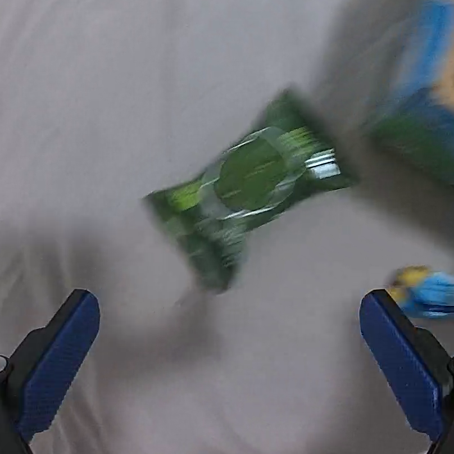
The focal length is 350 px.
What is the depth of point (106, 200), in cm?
25.0
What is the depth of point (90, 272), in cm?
24.4
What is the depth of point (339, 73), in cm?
25.7
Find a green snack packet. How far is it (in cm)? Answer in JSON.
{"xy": [254, 182], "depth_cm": 23.0}
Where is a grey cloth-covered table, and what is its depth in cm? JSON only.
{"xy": [91, 36], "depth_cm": 26.8}
